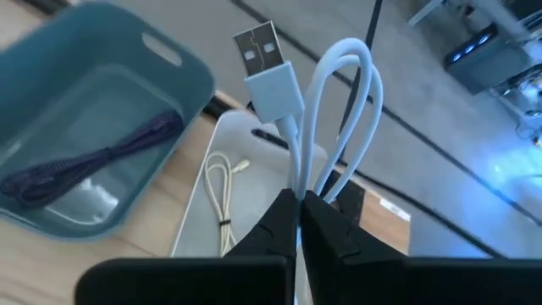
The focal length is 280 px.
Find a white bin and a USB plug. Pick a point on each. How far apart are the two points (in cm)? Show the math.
White bin: at (255, 161), depth ~ 34.3 cm
USB plug: at (258, 46), depth ~ 9.1 cm
Offset across the image ~ 4.8 cm
Depth offset = 34.3 - 9.1 = 25.2 cm
Straight-line distance = sqrt(offset across the image**2 + depth offset**2) = sqrt(4.8**2 + 25.2**2) = 25.7 cm
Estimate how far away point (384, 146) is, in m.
1.847
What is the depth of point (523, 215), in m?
2.353
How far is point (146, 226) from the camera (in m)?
0.277
